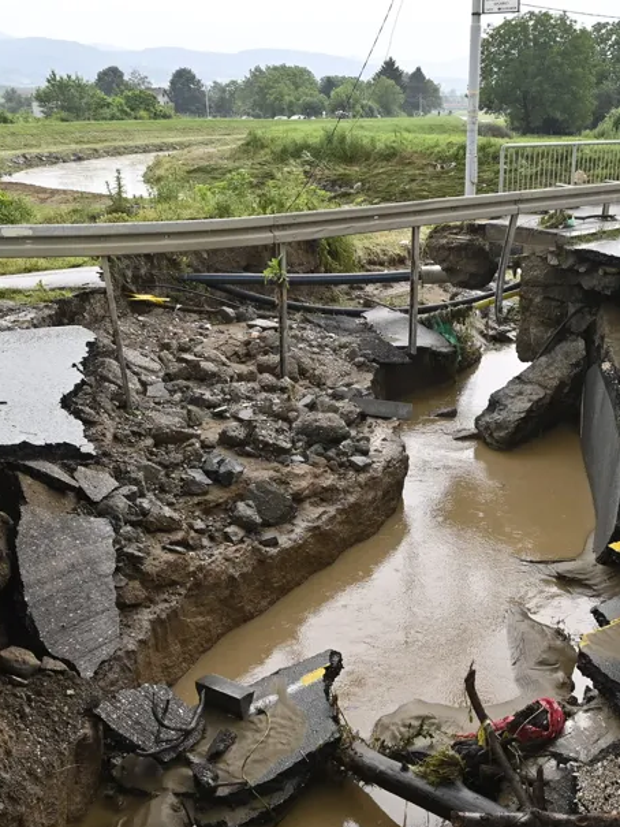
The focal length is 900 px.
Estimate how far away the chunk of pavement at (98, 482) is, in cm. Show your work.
Edge pixels: (78, 466), (104, 498)
Actual size: about 26.9 cm
Apparent size = sqrt((104 - 78)^2 + (498 - 466)^2) = 41 px
Distance = focal length * actual size / apparent size = 900 * 26.9 / 41 = 590.5 cm
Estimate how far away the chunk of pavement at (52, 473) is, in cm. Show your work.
Edge pixels: (20, 462), (78, 488)
Actual size: about 38.7 cm
Apparent size = sqrt((78 - 20)^2 + (488 - 462)^2) = 64 px
Distance = focal length * actual size / apparent size = 900 * 38.7 / 64 = 544.2 cm
